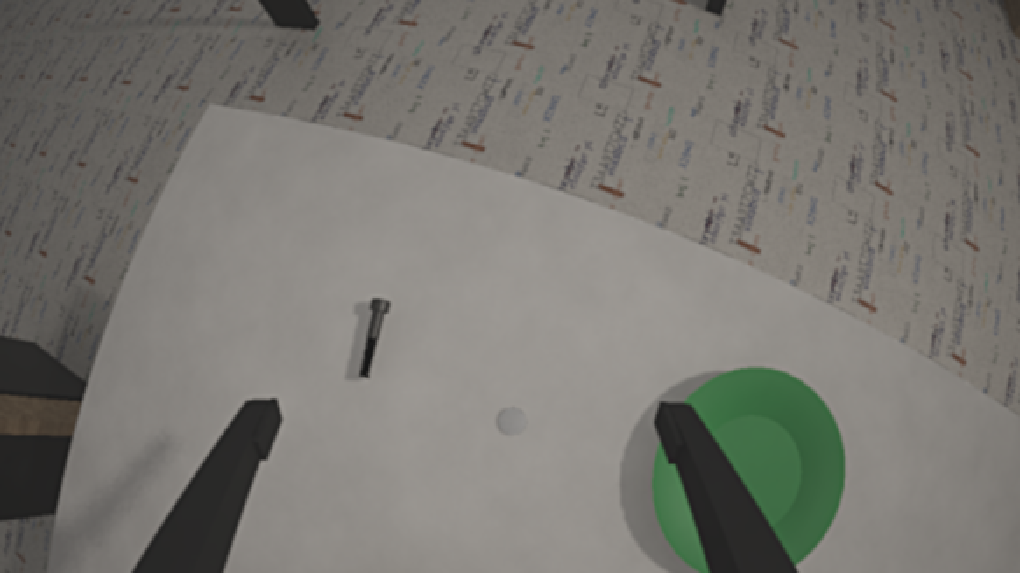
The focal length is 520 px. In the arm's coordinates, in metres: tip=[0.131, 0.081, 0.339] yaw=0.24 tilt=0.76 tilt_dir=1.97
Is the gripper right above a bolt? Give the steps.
Bolt: at (374, 333)
Going straight down, the gripper lands at: (519, 419)
Gap right in the image ≈ -0.107 m
Gap up in the image ≈ 0.063 m
Image right, in the arm's axes = (cos(yaw), sin(yaw)) = (cos(0.24), sin(0.24)) = (0.971, 0.238)
Image up, in the arm's axes = (-sin(yaw), cos(yaw)) = (-0.238, 0.971)
Move = gap right * image right + gap up * image up = -0.107 * (0.971, 0.238) + 0.063 * (-0.238, 0.971) = (-0.119, 0.036) m
New position = tip + move = (0.131, 0.081) + (-0.119, 0.036) = (0.012, 0.117) m
Distance to move = sqrt((-0.119)^2 + 0.036^2) = 0.124 m
Lined up (within 0.02 m)? 0.124 >= 0.02, so no
